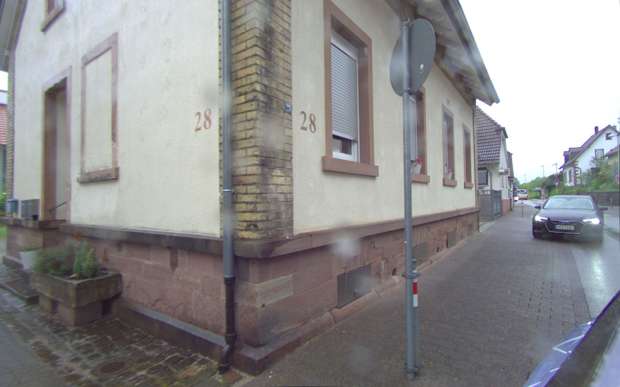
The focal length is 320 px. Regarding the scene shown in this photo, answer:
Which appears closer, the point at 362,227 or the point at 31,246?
the point at 362,227

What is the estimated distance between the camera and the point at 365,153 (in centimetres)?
478

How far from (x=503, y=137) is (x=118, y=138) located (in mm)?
27292

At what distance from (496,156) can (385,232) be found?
67.8 ft

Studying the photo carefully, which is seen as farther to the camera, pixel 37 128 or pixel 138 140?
pixel 37 128

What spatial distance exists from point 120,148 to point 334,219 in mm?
3196

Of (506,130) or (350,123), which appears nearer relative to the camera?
(350,123)

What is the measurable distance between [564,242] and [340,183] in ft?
30.9

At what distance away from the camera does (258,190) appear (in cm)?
285

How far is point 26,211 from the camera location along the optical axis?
6.84 metres

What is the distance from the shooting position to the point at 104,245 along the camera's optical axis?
15.7ft

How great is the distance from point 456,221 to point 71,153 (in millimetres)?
9075

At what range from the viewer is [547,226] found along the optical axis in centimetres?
1049

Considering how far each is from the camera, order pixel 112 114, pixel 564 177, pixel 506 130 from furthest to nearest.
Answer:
pixel 564 177
pixel 506 130
pixel 112 114

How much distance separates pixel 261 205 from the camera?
2.84 meters

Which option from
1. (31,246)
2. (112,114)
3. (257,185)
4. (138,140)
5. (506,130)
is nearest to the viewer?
(257,185)

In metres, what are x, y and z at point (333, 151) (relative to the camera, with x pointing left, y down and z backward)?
(-0.37, -0.50, -4.34)

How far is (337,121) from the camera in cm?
433

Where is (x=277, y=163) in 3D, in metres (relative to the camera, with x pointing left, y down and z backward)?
(0.26, -0.24, -3.04)

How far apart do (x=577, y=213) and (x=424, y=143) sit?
262 inches

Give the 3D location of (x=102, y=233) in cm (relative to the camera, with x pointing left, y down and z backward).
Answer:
(296, 61, -467)

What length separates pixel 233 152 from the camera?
3003mm

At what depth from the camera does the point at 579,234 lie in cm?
977
